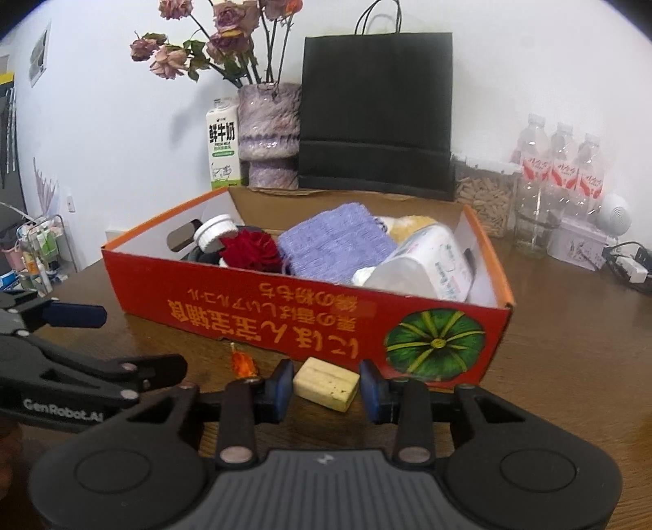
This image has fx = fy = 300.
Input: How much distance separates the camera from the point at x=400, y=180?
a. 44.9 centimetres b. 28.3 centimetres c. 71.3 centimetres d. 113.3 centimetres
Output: a. 44.9 centimetres
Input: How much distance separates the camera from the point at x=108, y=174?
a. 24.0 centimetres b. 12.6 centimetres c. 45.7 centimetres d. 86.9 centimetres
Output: d. 86.9 centimetres
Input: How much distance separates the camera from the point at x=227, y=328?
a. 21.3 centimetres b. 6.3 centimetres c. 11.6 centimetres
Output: a. 21.3 centimetres
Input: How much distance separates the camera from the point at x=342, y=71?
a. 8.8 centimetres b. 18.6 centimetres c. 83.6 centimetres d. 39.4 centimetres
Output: d. 39.4 centimetres
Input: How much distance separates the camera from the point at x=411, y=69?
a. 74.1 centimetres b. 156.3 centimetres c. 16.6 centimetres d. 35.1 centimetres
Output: d. 35.1 centimetres
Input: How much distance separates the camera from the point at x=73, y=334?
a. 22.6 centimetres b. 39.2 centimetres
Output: a. 22.6 centimetres
